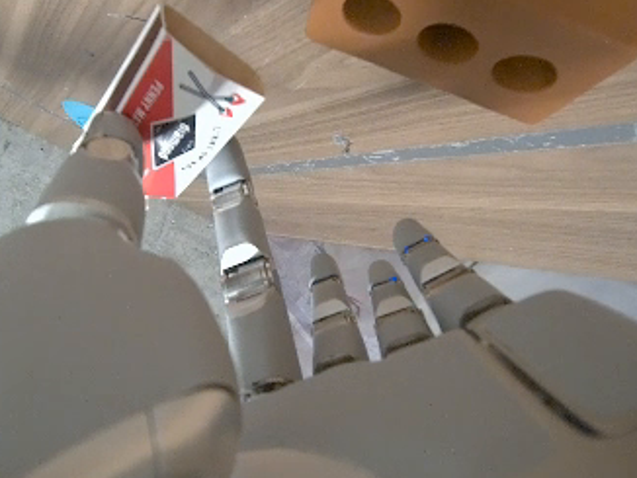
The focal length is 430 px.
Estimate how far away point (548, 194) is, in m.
0.310
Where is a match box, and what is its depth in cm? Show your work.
Pixel: (170, 100)
Endpoints: (122, 66), (220, 152)
Size in pixels = sqrt((220 - 122)^2 + (152 - 66)^2) = 130 px
Actual size: about 3.7 cm
Depth = focal length * actual size / size in pixels = 430 * 3.7 / 130 = 12.2 cm
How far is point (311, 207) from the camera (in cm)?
58.0
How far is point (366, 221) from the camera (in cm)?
53.8
